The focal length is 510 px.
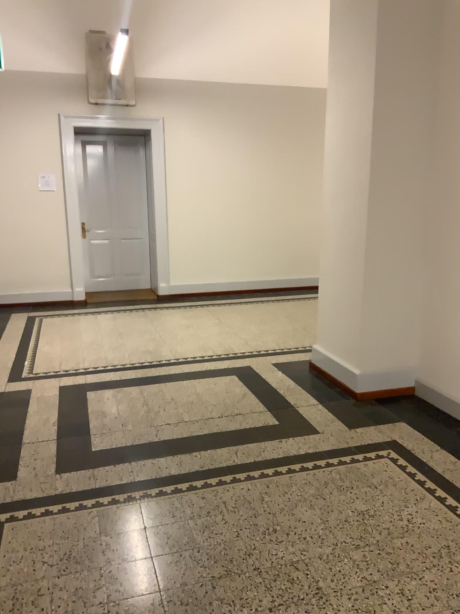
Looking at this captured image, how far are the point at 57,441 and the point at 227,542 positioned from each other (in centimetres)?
137

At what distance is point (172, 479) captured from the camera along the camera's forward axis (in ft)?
8.90

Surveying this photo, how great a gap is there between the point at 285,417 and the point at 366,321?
0.91 metres

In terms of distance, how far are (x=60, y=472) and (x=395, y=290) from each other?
2515 millimetres

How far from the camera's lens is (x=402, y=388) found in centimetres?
383

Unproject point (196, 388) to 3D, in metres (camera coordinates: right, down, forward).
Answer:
(-0.25, 0.68, 3.95)

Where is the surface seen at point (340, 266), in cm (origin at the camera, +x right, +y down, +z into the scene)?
(86, -26, 394)

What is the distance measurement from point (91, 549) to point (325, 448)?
4.75 feet

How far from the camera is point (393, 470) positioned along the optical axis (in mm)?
2807

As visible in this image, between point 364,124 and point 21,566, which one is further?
point 364,124

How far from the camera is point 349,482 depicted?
8.83ft

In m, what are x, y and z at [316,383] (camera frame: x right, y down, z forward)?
(0.69, 0.66, 4.05)

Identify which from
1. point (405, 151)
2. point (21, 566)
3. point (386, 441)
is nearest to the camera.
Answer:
point (21, 566)

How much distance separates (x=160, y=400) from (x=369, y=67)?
274cm

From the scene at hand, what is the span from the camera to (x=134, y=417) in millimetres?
3453

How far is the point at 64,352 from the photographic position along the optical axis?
4809mm

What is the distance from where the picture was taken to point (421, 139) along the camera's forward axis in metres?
3.54

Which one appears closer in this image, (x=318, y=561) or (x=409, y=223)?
(x=318, y=561)

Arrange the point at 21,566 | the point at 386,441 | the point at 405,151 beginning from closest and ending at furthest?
the point at 21,566 < the point at 386,441 < the point at 405,151

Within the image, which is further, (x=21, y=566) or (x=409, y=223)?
(x=409, y=223)

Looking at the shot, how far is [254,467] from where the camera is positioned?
9.28ft

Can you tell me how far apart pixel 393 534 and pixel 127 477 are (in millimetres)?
1358

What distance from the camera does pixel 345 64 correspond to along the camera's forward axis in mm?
3568
